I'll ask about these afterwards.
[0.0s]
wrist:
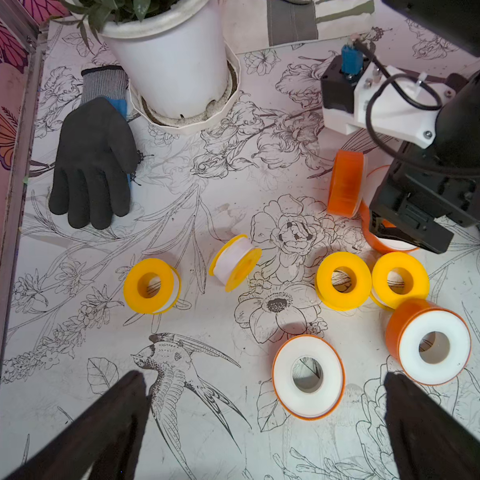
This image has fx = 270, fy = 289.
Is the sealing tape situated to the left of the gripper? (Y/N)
N.

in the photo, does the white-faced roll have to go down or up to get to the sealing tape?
Up.

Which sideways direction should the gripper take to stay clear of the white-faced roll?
Left.

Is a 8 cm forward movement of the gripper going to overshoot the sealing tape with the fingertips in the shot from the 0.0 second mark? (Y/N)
N.

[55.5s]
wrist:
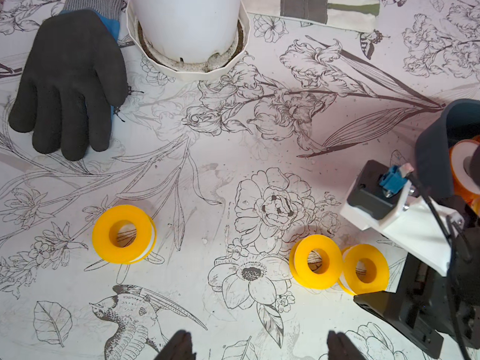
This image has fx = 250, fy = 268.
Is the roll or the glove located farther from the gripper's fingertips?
The glove.

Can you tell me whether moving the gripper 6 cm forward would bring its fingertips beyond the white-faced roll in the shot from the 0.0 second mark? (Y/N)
N.

